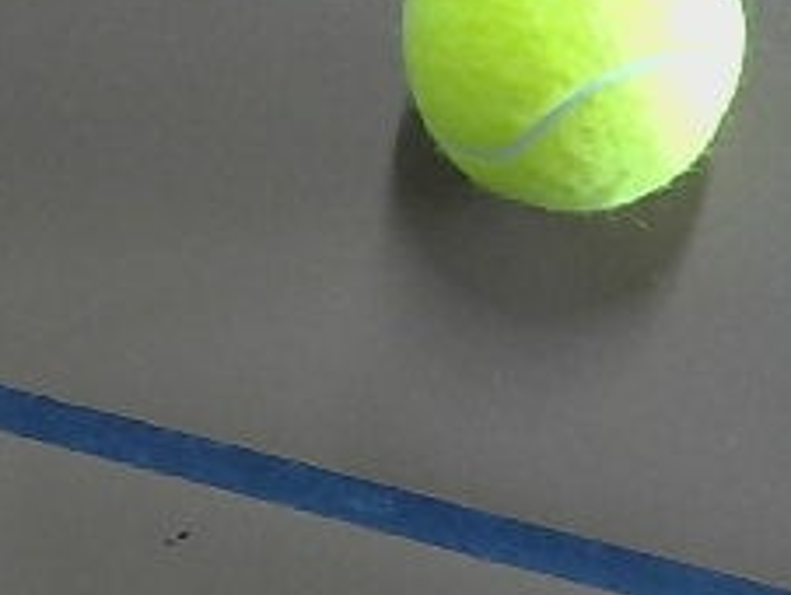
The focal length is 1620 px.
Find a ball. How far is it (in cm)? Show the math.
Position in the image: (572, 29)
Edges: (404, 33), (743, 33)
Apparent size = 743 - 404 = 339 px
Actual size: about 6.5 cm
Distance from the camera = focal length * actual size / apparent size = 1620 * 6.5 / 339 = 31.1 cm
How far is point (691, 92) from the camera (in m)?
0.306
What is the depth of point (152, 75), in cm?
36.2
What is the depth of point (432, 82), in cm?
31.2
